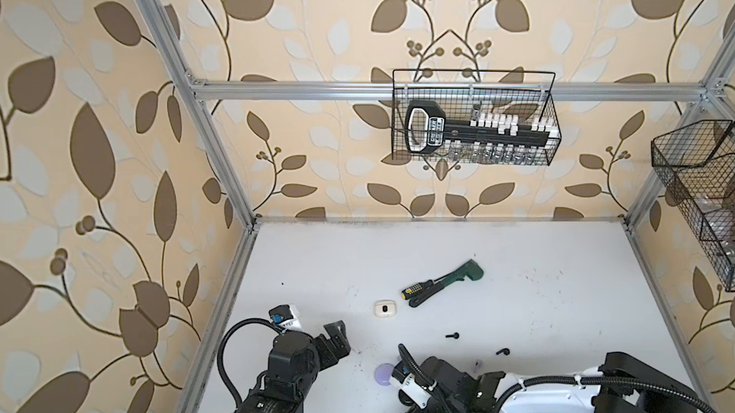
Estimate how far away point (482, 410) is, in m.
0.63
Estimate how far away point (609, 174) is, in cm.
113.6
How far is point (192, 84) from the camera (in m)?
0.92
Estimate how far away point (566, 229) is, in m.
1.21
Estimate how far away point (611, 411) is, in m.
0.46
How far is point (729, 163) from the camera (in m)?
0.84
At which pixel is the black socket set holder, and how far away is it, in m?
(427, 127), 0.848 m
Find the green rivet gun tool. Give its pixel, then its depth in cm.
(415, 293), 103.2 cm
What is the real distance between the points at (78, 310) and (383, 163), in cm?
73.6
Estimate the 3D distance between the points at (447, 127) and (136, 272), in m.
0.69
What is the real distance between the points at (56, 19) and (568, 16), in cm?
90.1
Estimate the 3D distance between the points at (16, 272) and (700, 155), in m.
1.25
